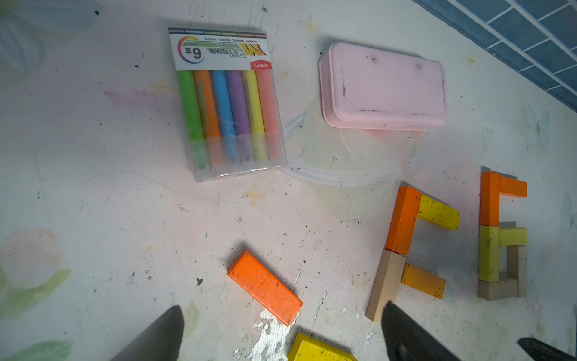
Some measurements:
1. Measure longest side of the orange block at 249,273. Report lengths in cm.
9.1 centimeters
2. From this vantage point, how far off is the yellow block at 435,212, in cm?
30.3 centimeters
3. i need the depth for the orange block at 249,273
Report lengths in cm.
20.9 centimeters
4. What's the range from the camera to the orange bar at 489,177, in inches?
14.0 inches
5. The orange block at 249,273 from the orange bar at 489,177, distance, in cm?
43.7 centimeters
